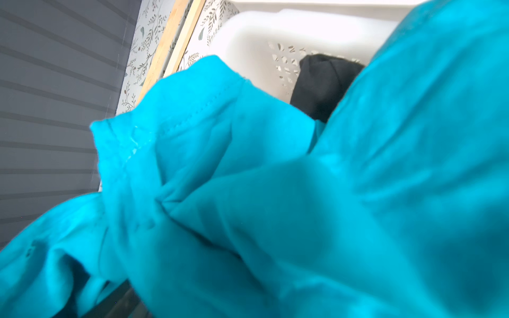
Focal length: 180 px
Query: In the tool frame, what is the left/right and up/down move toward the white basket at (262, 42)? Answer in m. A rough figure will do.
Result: 0.01 metres right, 0.10 metres up.
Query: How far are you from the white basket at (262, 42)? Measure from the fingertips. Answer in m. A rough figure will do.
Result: 0.16 metres.
